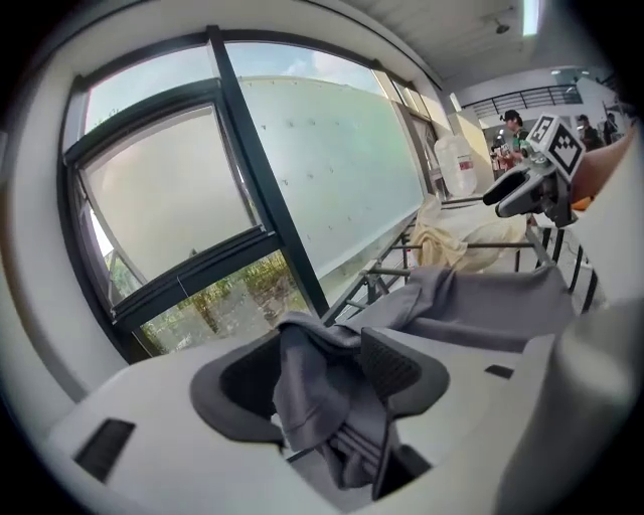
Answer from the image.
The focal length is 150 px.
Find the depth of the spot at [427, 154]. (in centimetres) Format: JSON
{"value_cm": 129.1}
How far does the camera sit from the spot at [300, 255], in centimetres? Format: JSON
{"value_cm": 64.9}
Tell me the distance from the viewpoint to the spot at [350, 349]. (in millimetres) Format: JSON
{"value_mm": 149}
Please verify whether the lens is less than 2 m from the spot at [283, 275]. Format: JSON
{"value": true}
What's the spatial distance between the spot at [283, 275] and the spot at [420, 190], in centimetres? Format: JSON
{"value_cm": 163.1}
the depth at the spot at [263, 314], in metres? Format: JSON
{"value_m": 0.716}
